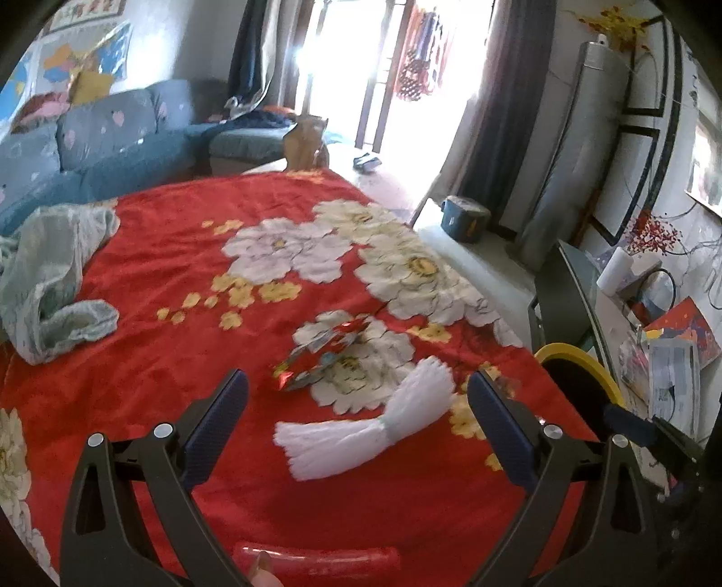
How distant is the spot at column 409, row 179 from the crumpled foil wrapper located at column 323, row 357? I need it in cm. 125.2
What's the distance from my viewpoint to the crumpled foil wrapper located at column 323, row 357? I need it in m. 0.224
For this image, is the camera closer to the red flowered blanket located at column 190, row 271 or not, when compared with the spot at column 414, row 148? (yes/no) Yes
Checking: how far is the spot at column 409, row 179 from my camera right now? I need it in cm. 127.1
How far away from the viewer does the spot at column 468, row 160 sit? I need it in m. 1.731
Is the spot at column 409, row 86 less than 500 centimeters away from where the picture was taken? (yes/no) Yes
